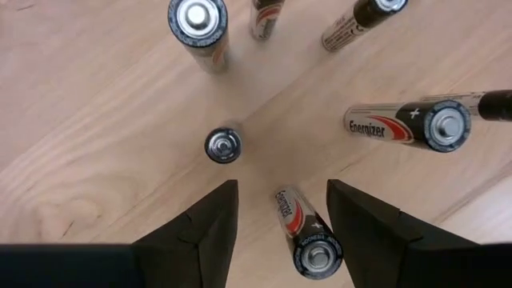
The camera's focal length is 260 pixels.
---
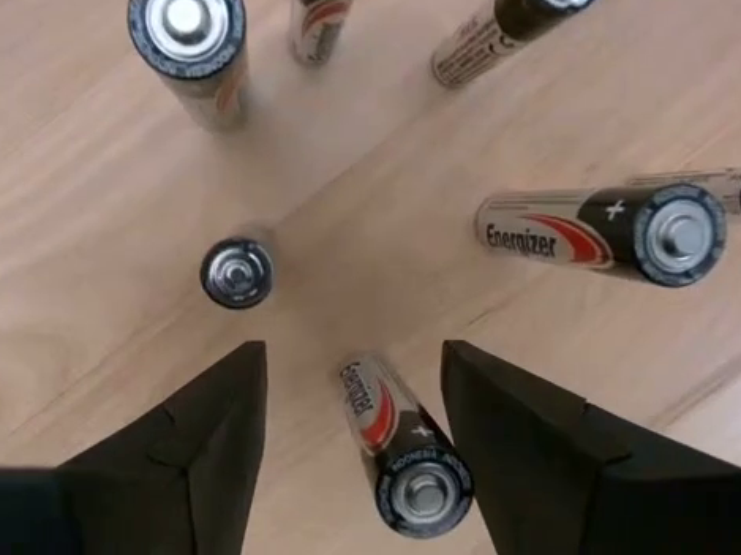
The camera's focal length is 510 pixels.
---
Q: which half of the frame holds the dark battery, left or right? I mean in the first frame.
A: right
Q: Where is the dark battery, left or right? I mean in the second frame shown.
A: right
